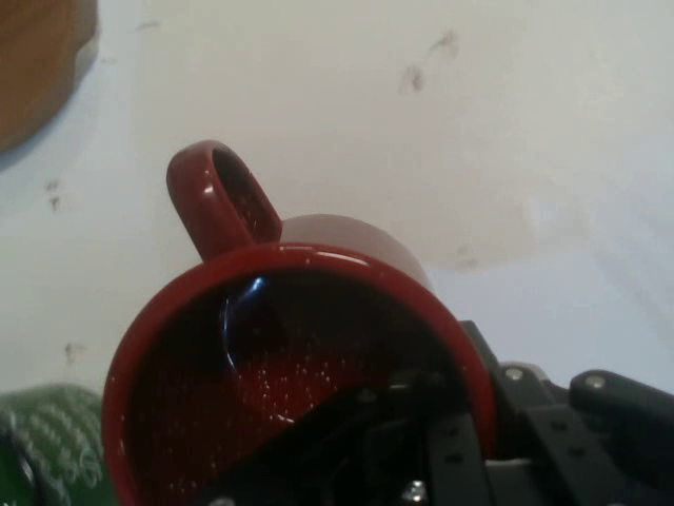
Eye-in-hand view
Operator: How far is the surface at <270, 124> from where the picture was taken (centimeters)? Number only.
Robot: 29.3
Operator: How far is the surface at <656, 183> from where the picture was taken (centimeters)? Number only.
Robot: 26.3
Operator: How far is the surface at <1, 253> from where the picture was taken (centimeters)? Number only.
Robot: 31.4
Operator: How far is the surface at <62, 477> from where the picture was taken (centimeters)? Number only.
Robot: 22.9
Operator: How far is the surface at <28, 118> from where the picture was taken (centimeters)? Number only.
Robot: 29.9
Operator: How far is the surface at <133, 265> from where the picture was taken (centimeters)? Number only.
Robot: 30.1
